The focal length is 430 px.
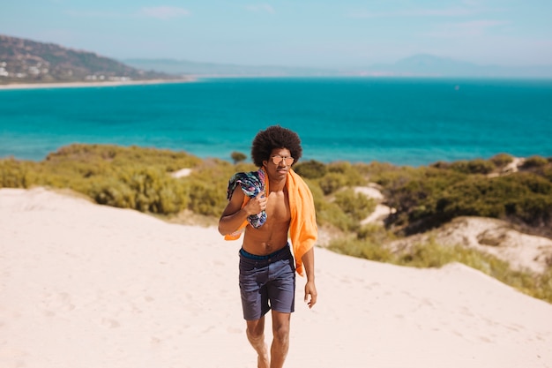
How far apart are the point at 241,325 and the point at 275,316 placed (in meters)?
1.89

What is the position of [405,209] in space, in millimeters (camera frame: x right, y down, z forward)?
(4422, 875, 14734)

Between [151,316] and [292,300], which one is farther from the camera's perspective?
[151,316]

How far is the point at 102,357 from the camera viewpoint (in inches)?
153

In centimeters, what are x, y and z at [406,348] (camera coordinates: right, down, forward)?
(148, 186, 487)

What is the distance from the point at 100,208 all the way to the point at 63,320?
264 inches

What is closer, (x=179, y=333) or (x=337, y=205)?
(x=179, y=333)

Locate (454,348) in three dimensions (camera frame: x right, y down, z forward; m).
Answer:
(2.10, 1.93, 5.06)

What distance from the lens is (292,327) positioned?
200 inches

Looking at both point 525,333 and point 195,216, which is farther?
point 195,216

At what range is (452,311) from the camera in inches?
253

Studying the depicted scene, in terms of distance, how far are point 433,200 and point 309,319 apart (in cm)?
952

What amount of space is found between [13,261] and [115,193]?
5.34m

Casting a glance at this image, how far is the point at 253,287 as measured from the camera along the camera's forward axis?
3.22 m

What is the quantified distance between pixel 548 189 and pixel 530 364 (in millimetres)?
10239

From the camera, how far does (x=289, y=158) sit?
120 inches

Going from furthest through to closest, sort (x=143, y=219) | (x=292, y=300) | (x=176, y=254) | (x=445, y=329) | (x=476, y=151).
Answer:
(x=476, y=151) > (x=143, y=219) > (x=176, y=254) > (x=445, y=329) > (x=292, y=300)

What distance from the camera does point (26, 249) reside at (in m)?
6.92

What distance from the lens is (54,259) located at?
6516 millimetres

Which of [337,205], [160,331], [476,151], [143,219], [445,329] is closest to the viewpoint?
[160,331]

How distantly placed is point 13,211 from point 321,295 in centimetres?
791

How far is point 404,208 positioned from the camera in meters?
14.7

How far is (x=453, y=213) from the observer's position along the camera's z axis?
13.0 metres
